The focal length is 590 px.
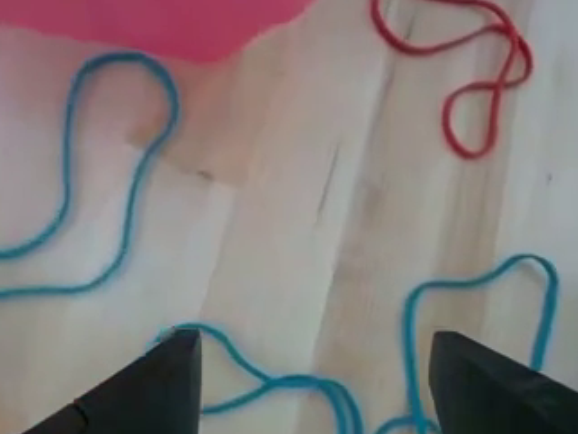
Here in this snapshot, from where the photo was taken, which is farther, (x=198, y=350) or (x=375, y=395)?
(x=375, y=395)

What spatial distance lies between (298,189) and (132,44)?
0.078 metres

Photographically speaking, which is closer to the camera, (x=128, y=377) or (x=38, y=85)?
(x=128, y=377)

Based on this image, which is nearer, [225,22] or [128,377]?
[128,377]

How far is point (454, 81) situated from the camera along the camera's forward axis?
0.263 m

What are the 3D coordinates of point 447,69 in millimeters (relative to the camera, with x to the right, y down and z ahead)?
(69, -64, 262)

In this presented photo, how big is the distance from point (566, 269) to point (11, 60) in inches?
9.67

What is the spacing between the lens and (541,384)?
8.1 cm

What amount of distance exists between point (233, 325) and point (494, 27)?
0.184 m

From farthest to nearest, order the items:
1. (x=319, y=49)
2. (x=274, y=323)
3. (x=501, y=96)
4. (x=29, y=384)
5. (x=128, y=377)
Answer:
(x=501, y=96), (x=319, y=49), (x=274, y=323), (x=29, y=384), (x=128, y=377)

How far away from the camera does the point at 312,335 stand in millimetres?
215

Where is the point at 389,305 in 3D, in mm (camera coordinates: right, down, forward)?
(40, 35, 231)

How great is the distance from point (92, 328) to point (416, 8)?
0.189 meters

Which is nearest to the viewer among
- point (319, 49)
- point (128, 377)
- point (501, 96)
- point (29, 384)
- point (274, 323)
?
point (128, 377)

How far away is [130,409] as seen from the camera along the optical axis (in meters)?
0.070

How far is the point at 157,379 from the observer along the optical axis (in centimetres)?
8.0

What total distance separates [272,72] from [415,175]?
72 mm

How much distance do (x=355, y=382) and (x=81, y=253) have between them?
0.111m

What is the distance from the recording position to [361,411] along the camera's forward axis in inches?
8.57

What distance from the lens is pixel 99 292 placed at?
0.612 feet

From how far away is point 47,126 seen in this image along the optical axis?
18.9cm

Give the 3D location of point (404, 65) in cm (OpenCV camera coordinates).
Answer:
(4.8, -6.3, 25.3)

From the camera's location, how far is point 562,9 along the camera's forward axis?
0.979 feet
